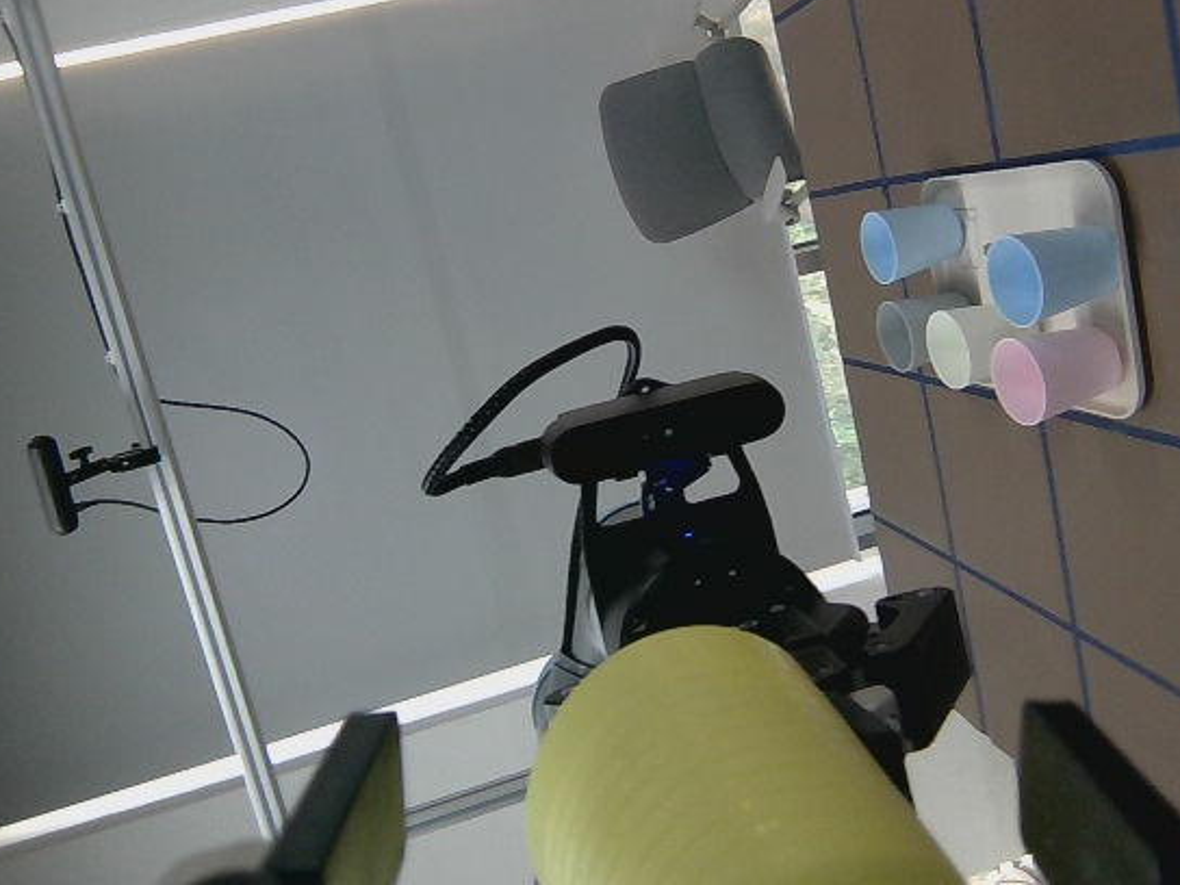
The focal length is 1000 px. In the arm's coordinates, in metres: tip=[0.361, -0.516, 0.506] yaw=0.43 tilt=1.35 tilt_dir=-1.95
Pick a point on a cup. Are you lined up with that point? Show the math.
Cup: at (710, 755)
Where the gripper would land if lowered straight down: right of the image
Error right in the image ≈ -0.007 m
Error up in the image ≈ -0.033 m
Image right, in the arm's axes = (cos(yaw), sin(yaw)) = (cos(0.43), sin(0.43)) = (0.909, 0.417)
Image up, in the arm's axes = (-sin(yaw), cos(yaw)) = (-0.417, 0.909)
Move = error right × image right + error up × image up = -0.007 × (0.909, 0.417) + (-0.033) × (-0.417, 0.909) = (0.007, -0.033) m
Target = tip + move = (0.361, -0.516) + (0.007, -0.033) = (0.368, -0.549) m
Length of the move = √(0.007² + (-0.033)²) = 0.034 m
Lined up (within 0.02 m)? 0.034 ≥ 0.02, so no
